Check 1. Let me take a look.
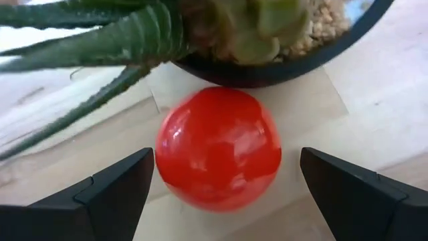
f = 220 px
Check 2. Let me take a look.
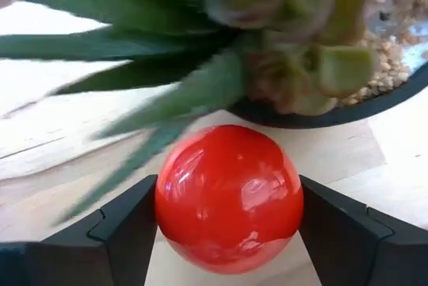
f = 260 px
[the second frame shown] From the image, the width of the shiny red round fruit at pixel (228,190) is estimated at 0.05 m.
